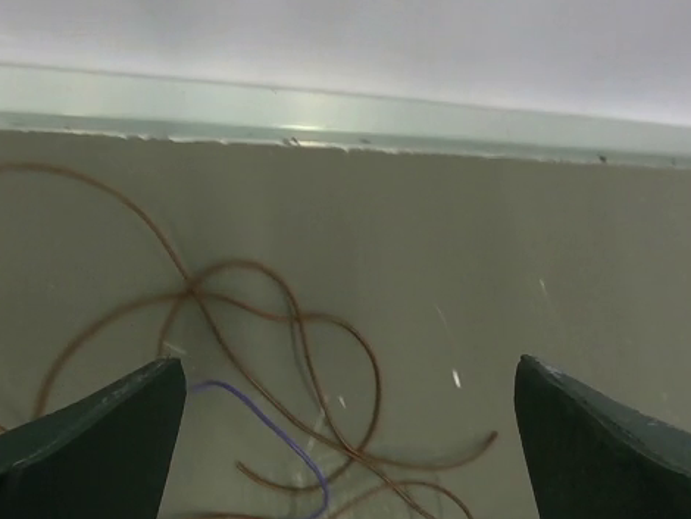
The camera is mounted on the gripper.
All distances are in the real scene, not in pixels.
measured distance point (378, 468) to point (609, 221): 206 mm
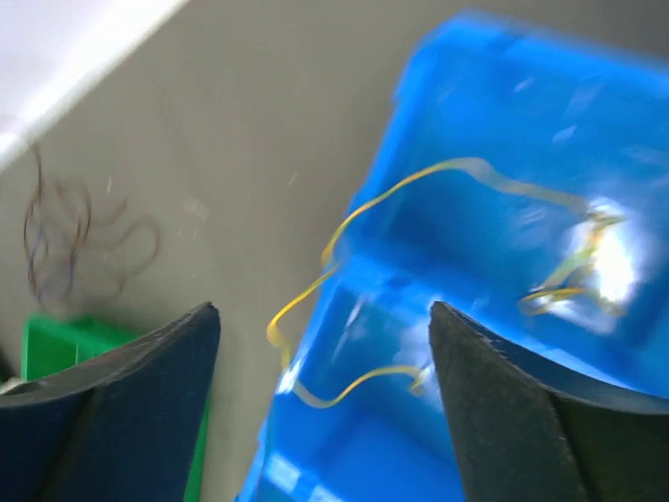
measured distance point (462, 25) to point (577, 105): 86 mm
